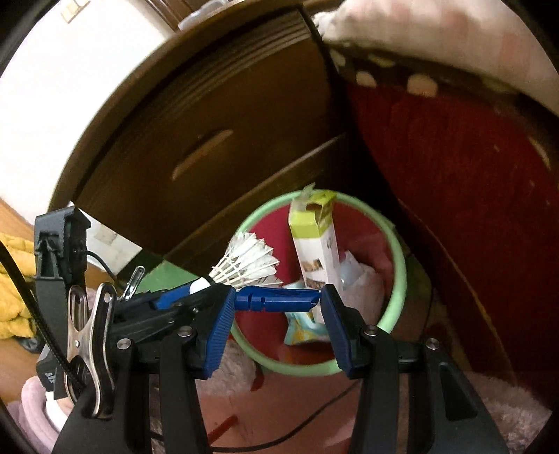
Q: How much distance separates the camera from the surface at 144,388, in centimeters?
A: approx. 5.3cm
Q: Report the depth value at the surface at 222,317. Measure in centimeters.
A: approx. 8.9cm
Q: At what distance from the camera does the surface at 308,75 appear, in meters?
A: approx. 0.200m
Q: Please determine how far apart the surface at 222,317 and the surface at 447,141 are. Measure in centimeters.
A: approx. 20.3cm
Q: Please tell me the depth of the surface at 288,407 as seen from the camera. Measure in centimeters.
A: approx. 36.2cm
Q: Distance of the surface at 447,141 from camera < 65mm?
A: no
